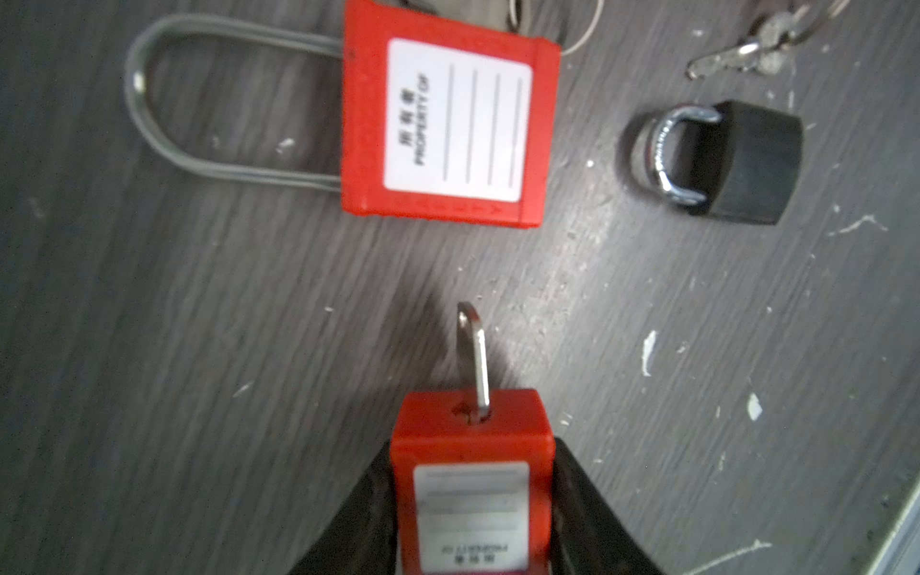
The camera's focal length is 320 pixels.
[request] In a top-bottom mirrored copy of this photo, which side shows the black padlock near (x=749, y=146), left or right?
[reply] right
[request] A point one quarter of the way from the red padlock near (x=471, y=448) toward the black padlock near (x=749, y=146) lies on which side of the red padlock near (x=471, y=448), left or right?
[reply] right
